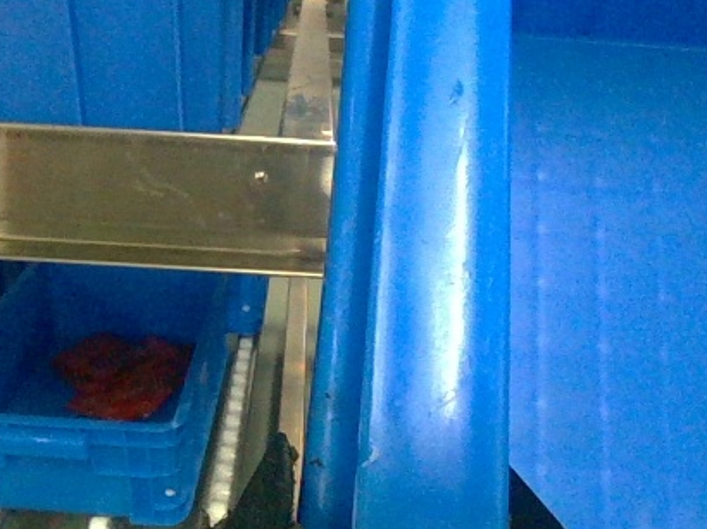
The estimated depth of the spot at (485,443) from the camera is 7.2 centimetres.
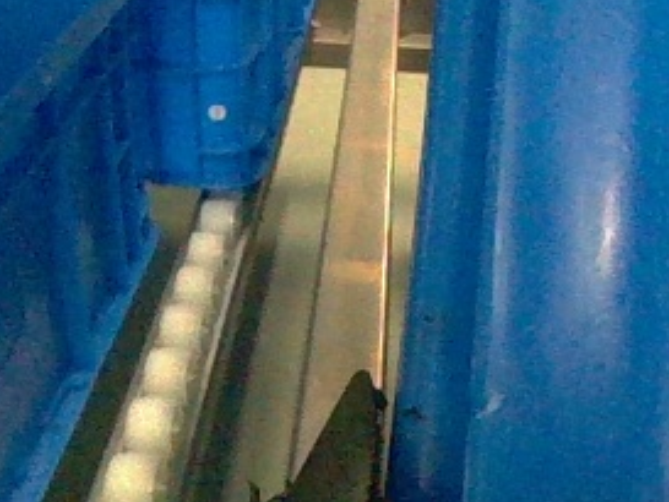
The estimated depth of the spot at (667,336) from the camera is 7.2 centimetres.
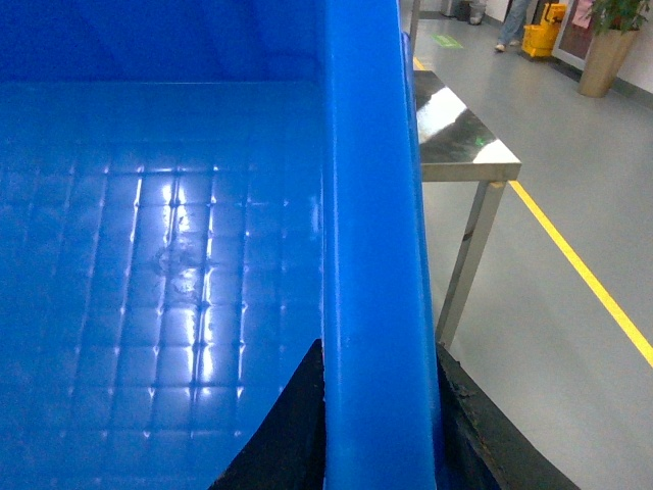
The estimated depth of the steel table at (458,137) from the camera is 91.6 centimetres.
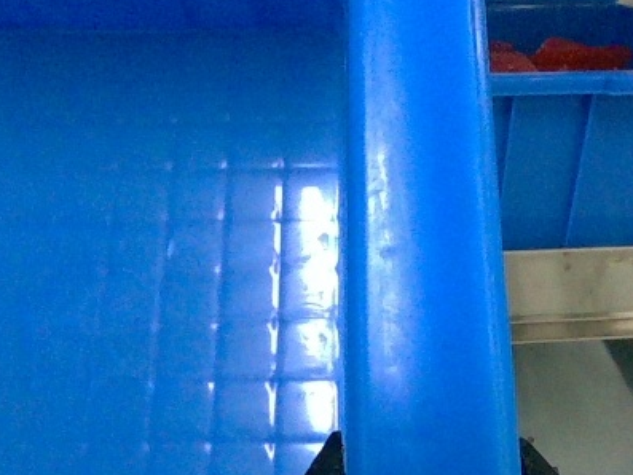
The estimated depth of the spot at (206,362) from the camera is 23.2 centimetres.
